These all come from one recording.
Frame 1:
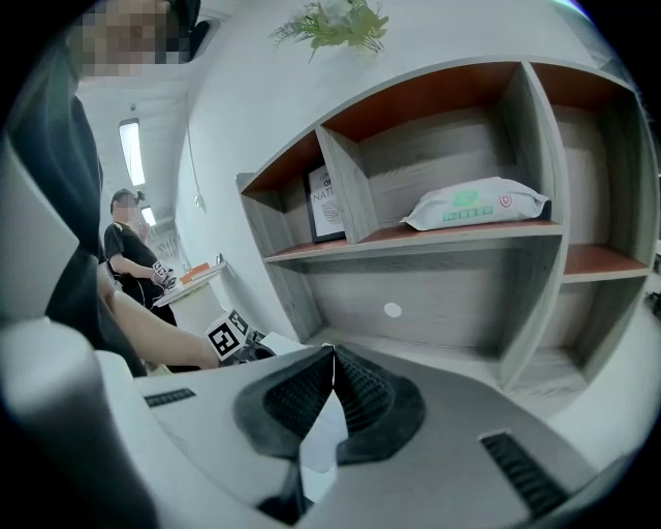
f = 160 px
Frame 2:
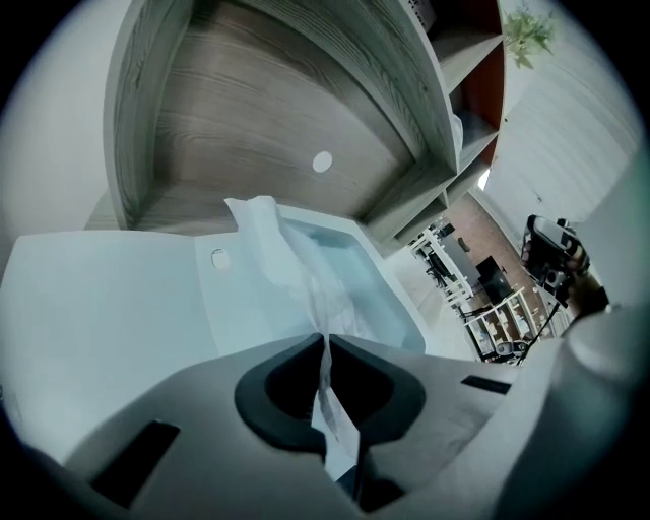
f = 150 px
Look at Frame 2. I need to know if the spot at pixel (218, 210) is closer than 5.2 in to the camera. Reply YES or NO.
NO.
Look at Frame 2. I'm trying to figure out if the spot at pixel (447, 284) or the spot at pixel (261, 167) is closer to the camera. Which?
The spot at pixel (261, 167).
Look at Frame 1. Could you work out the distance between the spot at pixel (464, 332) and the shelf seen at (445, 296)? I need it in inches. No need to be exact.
5 in.
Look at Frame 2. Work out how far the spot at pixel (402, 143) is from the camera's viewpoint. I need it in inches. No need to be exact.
13 in.
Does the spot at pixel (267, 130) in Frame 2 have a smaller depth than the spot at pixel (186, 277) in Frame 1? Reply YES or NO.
YES.
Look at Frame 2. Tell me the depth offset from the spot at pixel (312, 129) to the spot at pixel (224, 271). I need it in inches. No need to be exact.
-3 in.
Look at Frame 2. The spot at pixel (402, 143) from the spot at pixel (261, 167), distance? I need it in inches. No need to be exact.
15 in.
